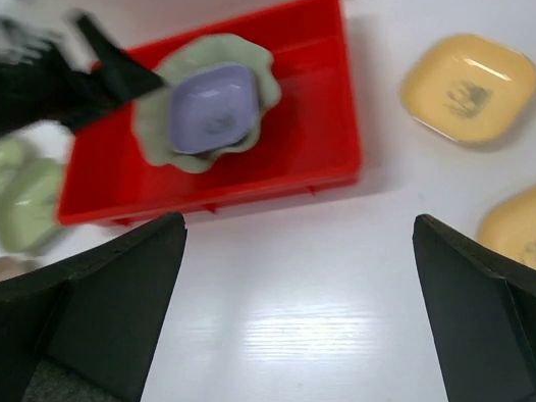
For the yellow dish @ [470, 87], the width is 141mm.
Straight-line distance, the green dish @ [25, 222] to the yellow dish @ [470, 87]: 727mm.
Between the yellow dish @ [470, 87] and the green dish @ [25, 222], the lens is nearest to the yellow dish.
